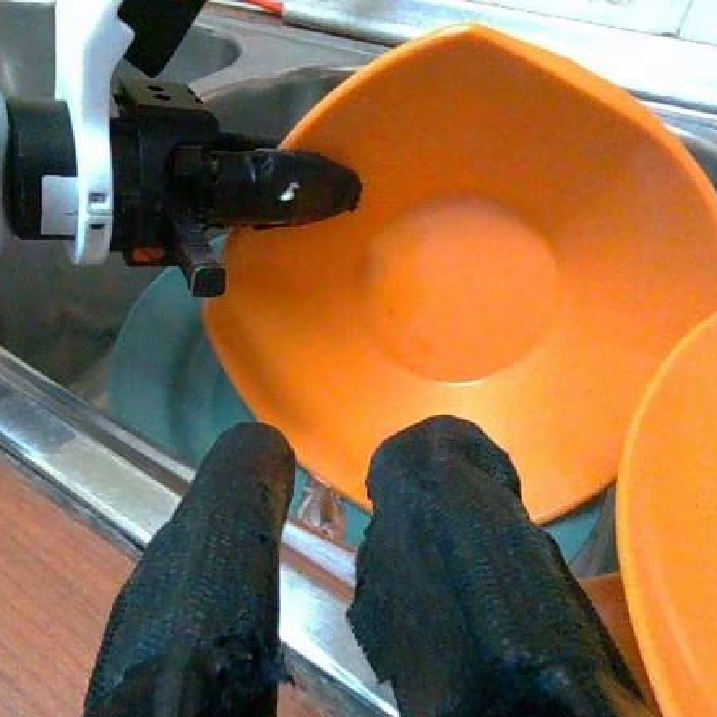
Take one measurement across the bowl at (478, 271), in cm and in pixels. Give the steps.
Physical span ~ 18.7 cm
Edges: (320, 479), (618, 87)
Span in the image = sqrt((618 - 320)**2 + (479 - 87)**2) = 492 px
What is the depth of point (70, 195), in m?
0.216
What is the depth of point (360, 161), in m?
0.265
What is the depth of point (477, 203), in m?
0.277
